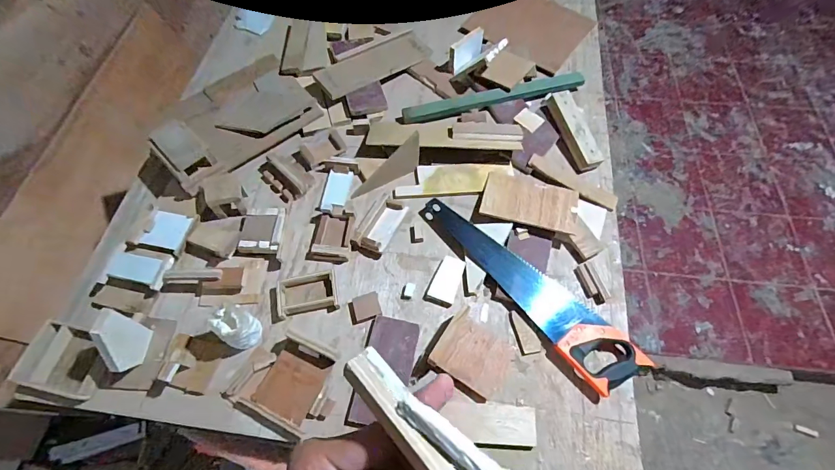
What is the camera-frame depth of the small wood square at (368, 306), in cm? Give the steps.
Edge pixels: (350, 309), (379, 299)
Real size parallel to the image plane ≈ 6.0 cm
Size in pixels = √((379 − 350)² + (309 − 299)²) = 31 px
Focal length ≈ 390 px
Distance from the camera = focal length × real size ÷ size in pixels = 390 × 6.0 ÷ 31 = 75.5 cm
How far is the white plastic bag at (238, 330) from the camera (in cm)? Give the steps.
Edge pixels: (215, 310), (257, 344)
Real size parallel to the image plane ≈ 9.8 cm
Size in pixels = √((257 − 215)² + (344 − 310)²) = 54 px
Distance from the camera = focal length × real size ÷ size in pixels = 390 × 9.8 ÷ 54 = 70.8 cm
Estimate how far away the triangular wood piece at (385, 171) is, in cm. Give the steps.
Edge pixels: (352, 198), (419, 132)
Real size parallel to the image plane ≈ 21.4 cm
Size in pixels = √((419 − 352)² + (198 − 132)²) = 94 px
Distance from the camera = focal length × real size ÷ size in pixels = 390 × 21.4 ÷ 94 = 88.8 cm
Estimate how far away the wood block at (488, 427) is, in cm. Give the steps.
Edge pixels: (440, 414), (536, 422)
Real size parallel to the image plane ≈ 17.0 cm
Size in pixels = √((536 − 440)² + (422 − 414)²) = 96 px
Distance from the camera = focal length × real size ÷ size in pixels = 390 × 17.0 ÷ 96 = 69.1 cm
